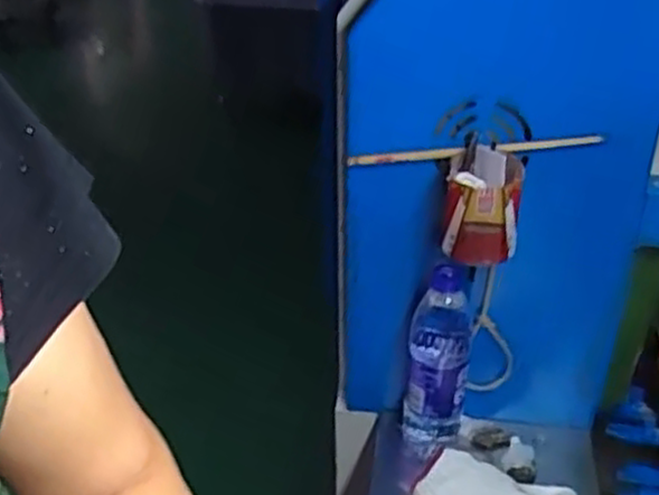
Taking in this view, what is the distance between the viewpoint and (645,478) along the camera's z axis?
2.842ft

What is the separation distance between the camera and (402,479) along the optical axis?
898 mm

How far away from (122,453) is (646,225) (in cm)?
57.4

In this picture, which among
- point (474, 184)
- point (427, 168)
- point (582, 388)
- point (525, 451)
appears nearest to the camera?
point (474, 184)

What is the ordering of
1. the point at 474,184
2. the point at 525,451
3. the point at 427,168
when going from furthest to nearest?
the point at 525,451 > the point at 427,168 > the point at 474,184

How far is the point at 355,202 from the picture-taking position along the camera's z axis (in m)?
0.821

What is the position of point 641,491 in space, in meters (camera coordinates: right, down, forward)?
(0.335, 0.261, 0.849)

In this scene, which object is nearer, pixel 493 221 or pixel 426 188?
pixel 493 221

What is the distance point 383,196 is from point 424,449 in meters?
0.283

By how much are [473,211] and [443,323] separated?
164 mm

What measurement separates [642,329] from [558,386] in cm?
15.8

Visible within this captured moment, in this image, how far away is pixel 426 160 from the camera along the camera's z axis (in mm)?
743

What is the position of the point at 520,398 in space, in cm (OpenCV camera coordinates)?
(26.0, 20.4, 107.3)

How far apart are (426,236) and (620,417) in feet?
1.168

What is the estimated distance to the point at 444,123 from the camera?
30.13 inches

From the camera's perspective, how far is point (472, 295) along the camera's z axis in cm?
81.5

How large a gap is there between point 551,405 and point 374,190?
1.469ft

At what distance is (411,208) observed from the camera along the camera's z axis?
79.0 cm

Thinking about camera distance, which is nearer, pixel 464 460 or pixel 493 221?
pixel 493 221

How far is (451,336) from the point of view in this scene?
821 mm

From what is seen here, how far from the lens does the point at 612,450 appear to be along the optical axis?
920 millimetres

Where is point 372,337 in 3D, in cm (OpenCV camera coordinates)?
(4.8, 10.1, 88.6)

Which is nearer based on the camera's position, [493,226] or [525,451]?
[493,226]
